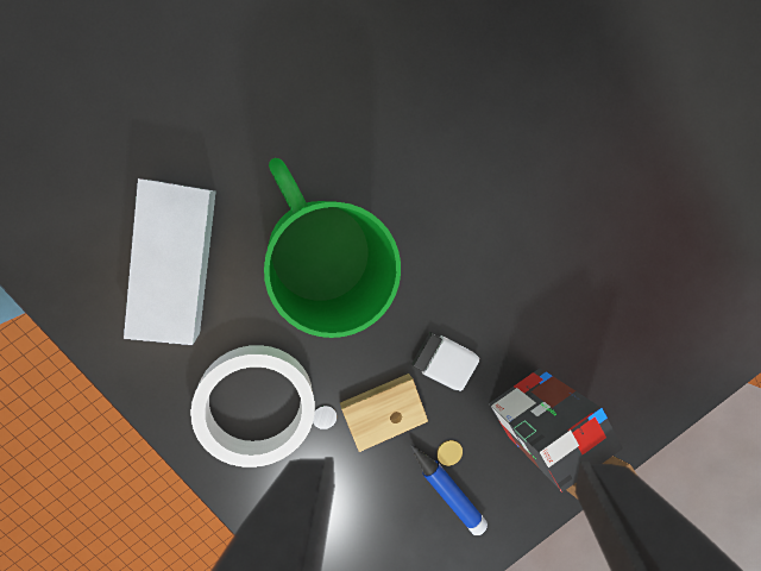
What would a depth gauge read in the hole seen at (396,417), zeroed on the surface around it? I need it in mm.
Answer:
About 9 millimeters.
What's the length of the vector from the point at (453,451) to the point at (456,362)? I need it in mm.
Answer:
About 94 millimeters.
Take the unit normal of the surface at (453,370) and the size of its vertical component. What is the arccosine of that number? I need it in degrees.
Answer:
About 0 deg.
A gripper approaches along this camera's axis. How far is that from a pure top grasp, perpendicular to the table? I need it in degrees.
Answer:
About 16 deg.
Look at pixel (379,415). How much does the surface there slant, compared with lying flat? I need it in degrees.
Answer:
About 0 deg.
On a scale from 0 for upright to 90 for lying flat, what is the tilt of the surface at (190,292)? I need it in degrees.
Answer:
About 90 deg.
